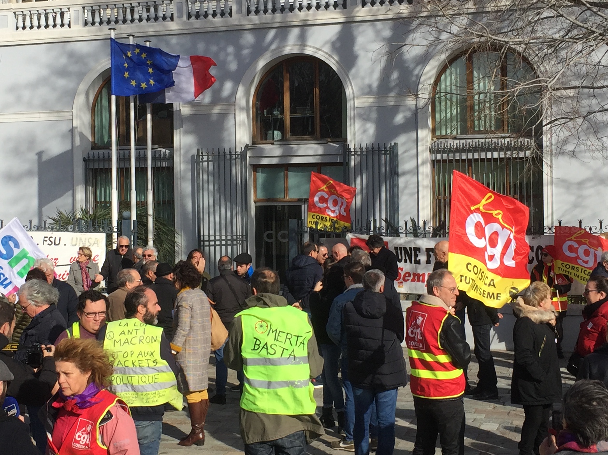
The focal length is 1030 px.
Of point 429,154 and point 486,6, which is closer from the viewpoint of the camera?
point 486,6

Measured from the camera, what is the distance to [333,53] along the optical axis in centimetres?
2223

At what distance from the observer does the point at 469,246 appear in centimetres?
1052

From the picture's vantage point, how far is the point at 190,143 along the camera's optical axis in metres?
23.0

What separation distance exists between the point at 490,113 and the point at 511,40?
724 centimetres

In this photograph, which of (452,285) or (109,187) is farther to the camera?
(109,187)

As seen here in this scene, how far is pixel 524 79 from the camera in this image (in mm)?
17606

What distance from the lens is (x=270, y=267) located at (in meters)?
21.3

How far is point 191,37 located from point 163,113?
1.93 meters

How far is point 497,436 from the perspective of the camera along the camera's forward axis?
10493 mm

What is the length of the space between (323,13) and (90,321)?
16308mm

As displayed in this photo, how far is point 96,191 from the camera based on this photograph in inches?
935

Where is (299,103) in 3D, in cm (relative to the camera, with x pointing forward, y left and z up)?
(2292, 11, 277)

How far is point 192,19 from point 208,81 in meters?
1.72

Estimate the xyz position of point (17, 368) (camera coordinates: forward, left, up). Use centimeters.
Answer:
(685, 193, -95)

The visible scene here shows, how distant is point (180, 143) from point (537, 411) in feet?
51.0

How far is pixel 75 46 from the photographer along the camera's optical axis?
2374 centimetres

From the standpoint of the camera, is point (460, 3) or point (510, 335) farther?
point (460, 3)

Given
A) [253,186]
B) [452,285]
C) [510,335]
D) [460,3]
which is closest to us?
[452,285]

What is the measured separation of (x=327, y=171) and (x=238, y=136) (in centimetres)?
215

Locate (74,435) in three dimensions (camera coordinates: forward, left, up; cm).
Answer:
(520, 117, -106)

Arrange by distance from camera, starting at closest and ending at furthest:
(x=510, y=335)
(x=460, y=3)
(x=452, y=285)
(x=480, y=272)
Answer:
1. (x=452, y=285)
2. (x=480, y=272)
3. (x=510, y=335)
4. (x=460, y=3)

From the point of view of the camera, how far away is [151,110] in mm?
22985
